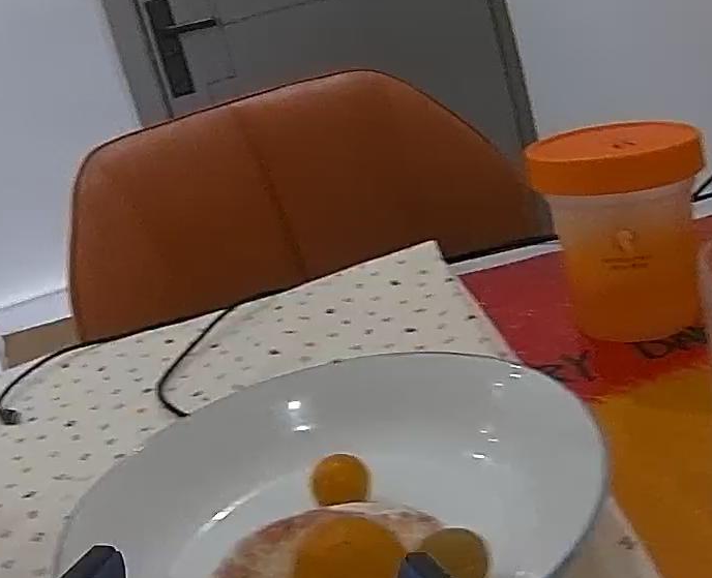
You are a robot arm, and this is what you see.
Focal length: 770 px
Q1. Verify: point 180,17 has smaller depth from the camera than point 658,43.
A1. nope

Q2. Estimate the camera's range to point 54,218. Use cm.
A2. 170 cm

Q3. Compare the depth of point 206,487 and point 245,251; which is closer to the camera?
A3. point 206,487

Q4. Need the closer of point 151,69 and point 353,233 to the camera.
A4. point 353,233

